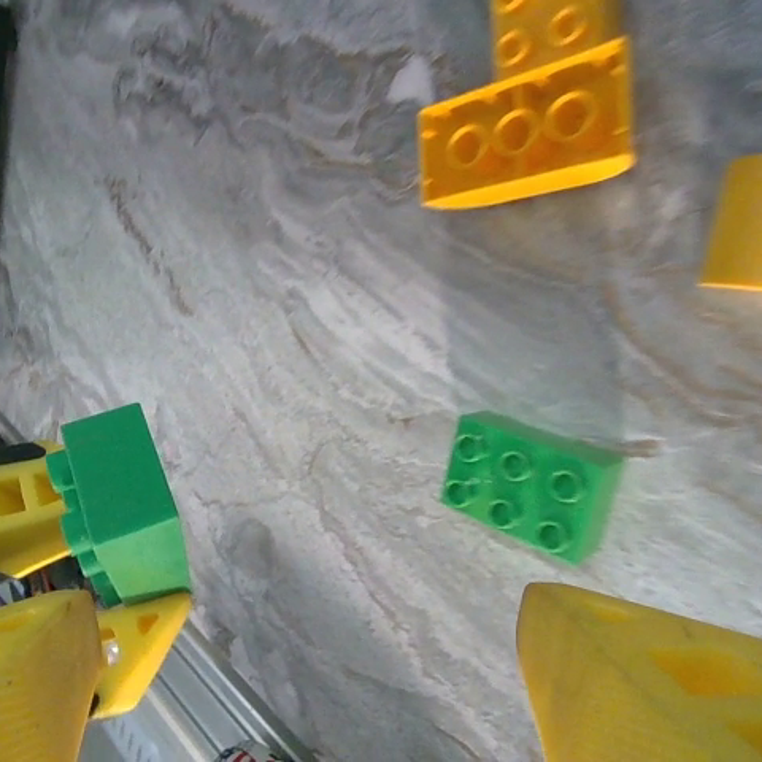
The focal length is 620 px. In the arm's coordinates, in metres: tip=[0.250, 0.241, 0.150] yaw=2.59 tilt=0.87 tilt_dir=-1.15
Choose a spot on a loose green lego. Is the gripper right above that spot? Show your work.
Loose green lego: pixel (531, 484)
Spot straight below the gripper: (588, 502)
Error right in the picture ≈ -0.017 m
Error up in the picture ≈ 0.003 m
Picture right, in the arm's axes = (cos(yaw), sin(yaw)) = (cos(2.59), sin(2.59)) = (-0.852, 0.524)
Picture up, in the arm's axes = (-sin(yaw), cos(yaw)) = (-0.524, -0.852)
Move = error right * picture right + error up * picture up = -0.017 * (-0.852, 0.524) + 0.003 * (-0.524, -0.852) = (0.013, -0.011) m
New position = tip + move = (0.250, 0.241) + (0.013, -0.011) = (0.263, 0.230) m
Length of the move = sqrt(0.013^2 + (-0.011)^2) = 0.017 m
Lined up (within 0.02 m)? 0.017 < 0.02, so yes
